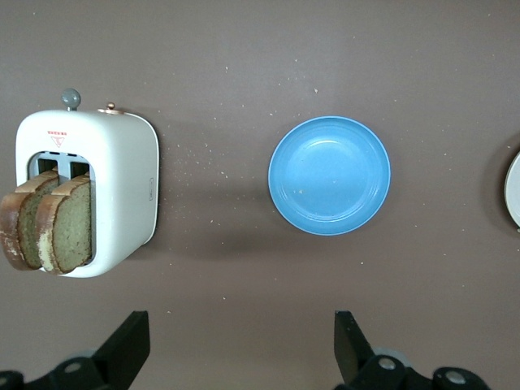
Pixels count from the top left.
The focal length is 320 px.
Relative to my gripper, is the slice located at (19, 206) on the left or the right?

Left.

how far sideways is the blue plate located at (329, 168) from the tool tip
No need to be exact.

Right 0.12 metres.

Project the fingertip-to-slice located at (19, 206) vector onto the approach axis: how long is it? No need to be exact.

0.18 metres.

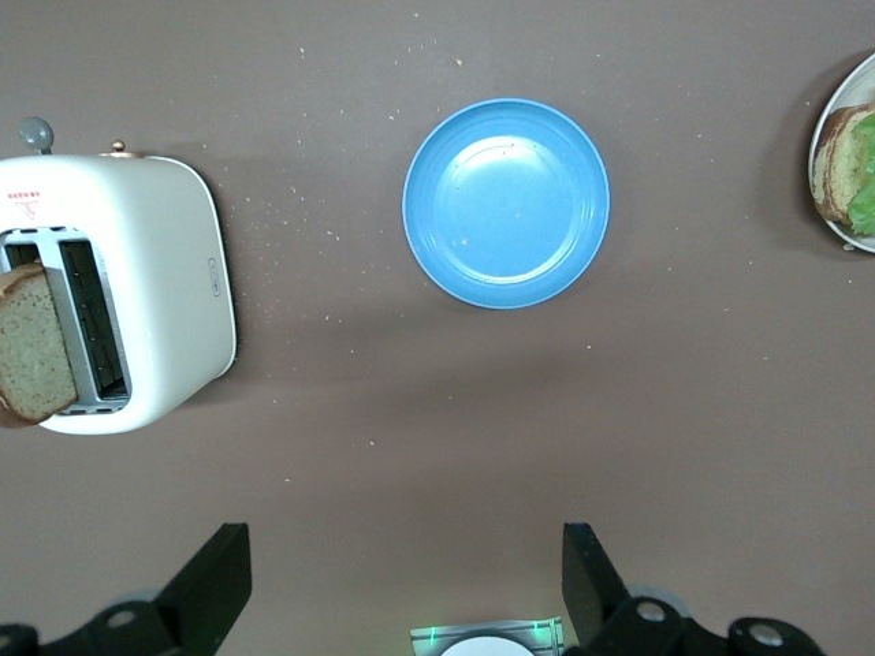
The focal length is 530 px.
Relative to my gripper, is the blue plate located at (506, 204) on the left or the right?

Right.

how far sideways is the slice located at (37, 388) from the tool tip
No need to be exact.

Left 0.29 metres.

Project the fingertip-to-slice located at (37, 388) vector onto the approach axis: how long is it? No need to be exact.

0.22 metres.

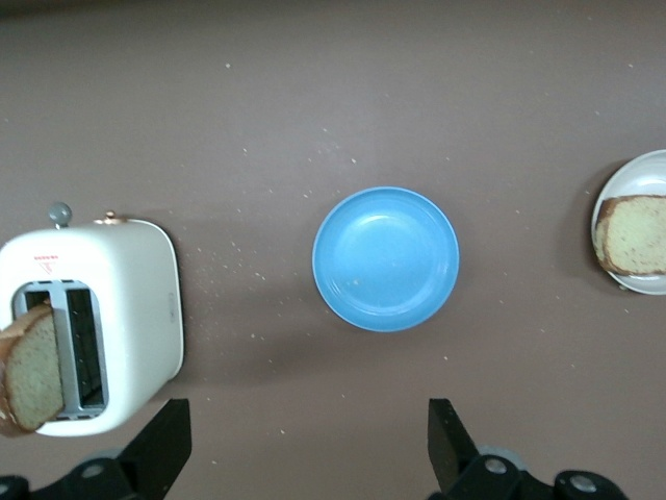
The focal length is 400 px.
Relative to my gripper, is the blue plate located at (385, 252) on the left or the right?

Right.

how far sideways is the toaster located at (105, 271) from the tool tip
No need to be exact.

Left 0.22 metres.

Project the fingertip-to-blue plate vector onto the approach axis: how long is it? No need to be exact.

0.40 metres.

